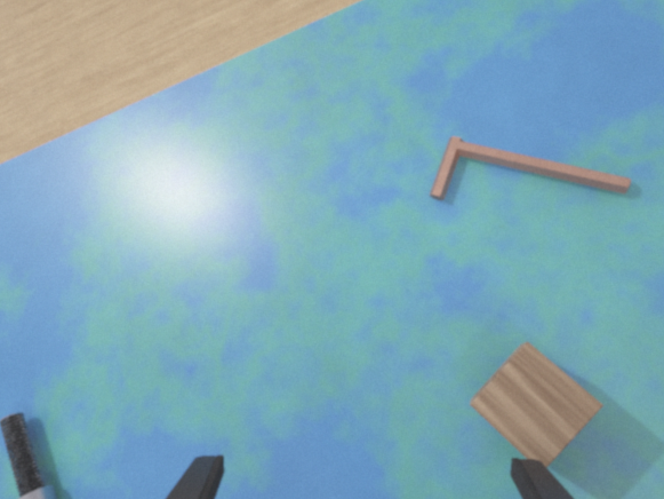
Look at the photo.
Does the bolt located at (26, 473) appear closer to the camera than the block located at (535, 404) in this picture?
no
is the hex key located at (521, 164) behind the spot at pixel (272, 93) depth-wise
no
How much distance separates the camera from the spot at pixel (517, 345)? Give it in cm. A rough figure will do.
approx. 21 cm
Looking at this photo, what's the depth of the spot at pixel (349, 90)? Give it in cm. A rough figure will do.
approx. 26 cm
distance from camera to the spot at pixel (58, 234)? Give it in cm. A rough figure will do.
approx. 30 cm
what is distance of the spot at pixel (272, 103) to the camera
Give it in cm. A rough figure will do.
approx. 27 cm
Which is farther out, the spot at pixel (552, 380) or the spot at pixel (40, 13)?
the spot at pixel (40, 13)
